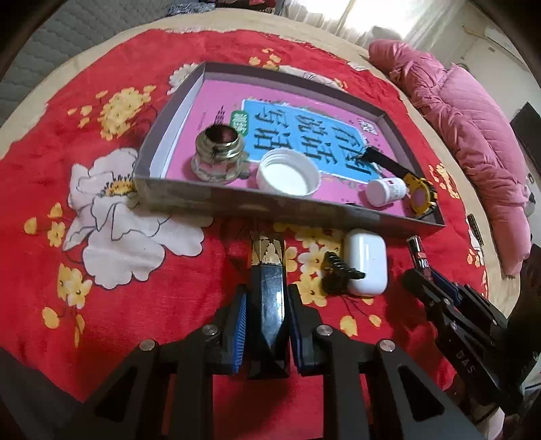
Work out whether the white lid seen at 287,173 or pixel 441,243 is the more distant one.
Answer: Pixel 441,243.
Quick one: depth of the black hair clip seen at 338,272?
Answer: 14.9 centimetres.
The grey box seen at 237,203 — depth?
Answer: 13.7 centimetres.
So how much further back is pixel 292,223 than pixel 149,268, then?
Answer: 4.9 centimetres.
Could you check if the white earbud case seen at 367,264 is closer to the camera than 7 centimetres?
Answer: No.
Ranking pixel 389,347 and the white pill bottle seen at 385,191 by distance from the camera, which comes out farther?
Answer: The white pill bottle seen at 385,191.
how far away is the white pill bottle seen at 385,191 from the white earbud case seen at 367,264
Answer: 7.1 centimetres.
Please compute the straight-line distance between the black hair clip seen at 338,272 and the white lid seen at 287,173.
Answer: 9.0 centimetres.
